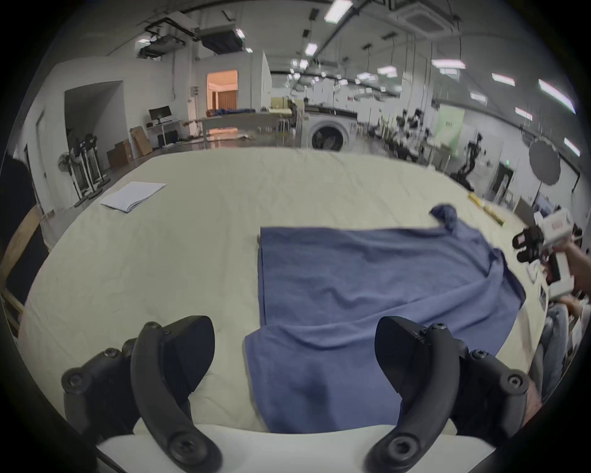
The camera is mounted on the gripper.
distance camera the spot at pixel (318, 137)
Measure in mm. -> I'd estimate 1676 millimeters.
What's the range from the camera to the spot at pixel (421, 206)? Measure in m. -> Its depth is about 0.447 meters.
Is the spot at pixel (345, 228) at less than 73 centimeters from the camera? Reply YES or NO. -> YES
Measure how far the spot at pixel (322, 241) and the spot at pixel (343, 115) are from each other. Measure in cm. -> Approximately 181.0 centimeters.
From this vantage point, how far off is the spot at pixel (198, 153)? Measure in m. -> About 0.698 meters from the camera.
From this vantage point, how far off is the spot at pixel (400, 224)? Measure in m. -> The depth is 0.355 meters.
